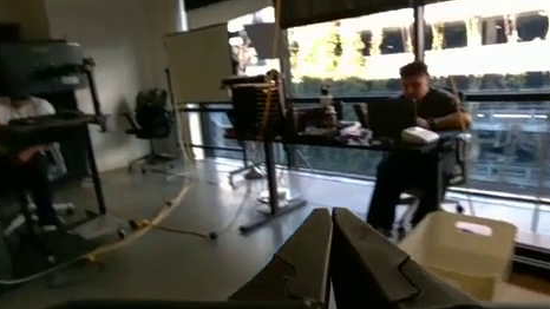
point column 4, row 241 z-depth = 2.49 meters.
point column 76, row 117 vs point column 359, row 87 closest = Point column 76, row 117.
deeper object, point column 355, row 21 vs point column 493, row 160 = Point column 355, row 21.
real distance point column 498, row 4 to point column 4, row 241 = 3.66 meters.
